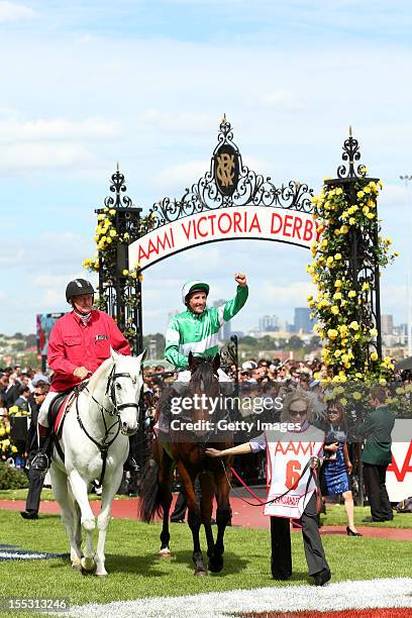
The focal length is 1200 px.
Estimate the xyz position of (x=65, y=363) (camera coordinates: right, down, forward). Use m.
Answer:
(-1.33, 0.51, 11.32)

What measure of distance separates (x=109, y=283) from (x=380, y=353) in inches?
206

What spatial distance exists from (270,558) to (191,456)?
1.80 metres

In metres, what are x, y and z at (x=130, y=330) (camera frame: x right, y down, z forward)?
(-1.30, 0.38, 20.75)

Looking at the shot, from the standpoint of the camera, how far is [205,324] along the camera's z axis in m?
11.5

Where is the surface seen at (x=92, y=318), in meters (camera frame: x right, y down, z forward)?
(-1.10, 0.09, 11.61)

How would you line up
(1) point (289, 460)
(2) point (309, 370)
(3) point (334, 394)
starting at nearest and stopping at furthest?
(1) point (289, 460) → (3) point (334, 394) → (2) point (309, 370)

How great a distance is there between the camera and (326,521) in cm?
1606

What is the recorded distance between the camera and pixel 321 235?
1881cm

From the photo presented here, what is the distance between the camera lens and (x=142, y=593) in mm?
9867

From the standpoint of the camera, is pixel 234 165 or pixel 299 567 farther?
pixel 234 165

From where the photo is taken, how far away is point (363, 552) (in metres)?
12.6

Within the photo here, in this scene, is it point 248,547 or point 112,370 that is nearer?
point 112,370

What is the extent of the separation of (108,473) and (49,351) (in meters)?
1.28

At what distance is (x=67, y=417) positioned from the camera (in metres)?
11.2

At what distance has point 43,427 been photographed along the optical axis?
1164 cm

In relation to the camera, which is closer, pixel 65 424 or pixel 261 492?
pixel 65 424

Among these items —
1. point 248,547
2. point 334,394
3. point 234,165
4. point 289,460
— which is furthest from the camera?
point 234,165

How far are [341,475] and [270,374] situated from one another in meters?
7.70

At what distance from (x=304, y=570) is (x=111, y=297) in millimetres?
10394

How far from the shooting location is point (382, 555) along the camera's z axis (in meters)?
12.4

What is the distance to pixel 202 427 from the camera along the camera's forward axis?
10812mm

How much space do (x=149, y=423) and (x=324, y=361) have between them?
3.26m
